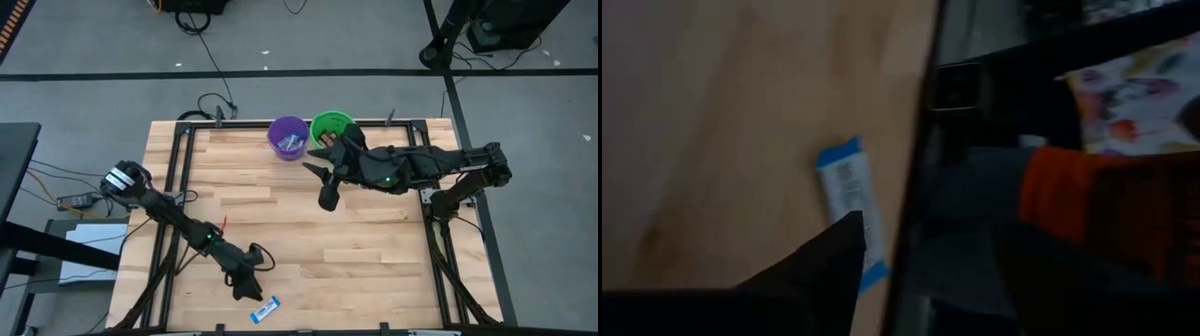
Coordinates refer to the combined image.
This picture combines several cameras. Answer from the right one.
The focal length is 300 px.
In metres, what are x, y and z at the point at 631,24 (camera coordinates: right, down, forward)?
(-0.098, -0.052, 0.108)

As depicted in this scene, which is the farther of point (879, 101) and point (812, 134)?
point (879, 101)

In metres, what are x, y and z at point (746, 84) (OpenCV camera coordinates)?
(-0.075, -0.041, 0.144)

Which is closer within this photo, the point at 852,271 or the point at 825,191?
the point at 852,271

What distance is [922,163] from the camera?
0.957 ft

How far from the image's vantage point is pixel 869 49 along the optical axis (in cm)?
22.5

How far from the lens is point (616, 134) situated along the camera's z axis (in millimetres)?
104

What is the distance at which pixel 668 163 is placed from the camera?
0.384ft

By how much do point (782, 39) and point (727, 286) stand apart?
0.127 metres

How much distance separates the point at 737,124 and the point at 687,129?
0.070 ft

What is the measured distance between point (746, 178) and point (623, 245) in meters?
0.051

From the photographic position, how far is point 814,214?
0.181m

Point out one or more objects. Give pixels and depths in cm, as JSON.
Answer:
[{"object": "blue-and-white wrapper", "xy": [848, 183], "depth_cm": 20.0}]

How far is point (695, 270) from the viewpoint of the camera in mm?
125

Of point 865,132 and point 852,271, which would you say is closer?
point 852,271

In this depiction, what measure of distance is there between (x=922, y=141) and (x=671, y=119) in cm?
20.5

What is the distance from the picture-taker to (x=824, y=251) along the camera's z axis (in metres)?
0.072

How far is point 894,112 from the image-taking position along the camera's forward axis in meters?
0.254
